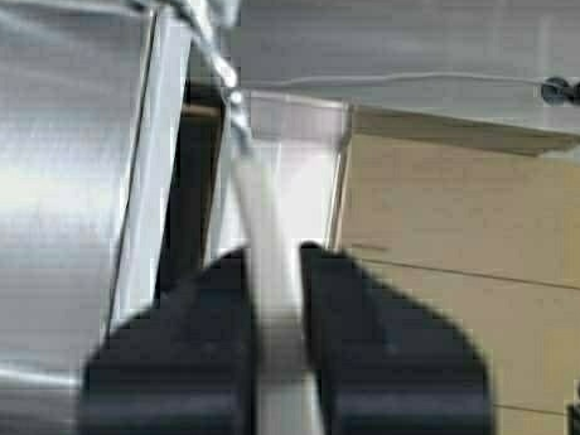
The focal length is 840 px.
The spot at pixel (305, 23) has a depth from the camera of 1.88 m.
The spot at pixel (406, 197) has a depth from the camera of 2.11 m.
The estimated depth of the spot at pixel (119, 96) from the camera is 0.74 m.
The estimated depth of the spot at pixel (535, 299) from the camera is 2.10 m.
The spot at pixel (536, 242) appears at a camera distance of 2.10 m.
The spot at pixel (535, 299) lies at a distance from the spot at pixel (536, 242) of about 0.14 m.
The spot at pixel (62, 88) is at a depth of 0.74 m.
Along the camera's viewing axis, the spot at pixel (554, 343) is 2.09 m out.
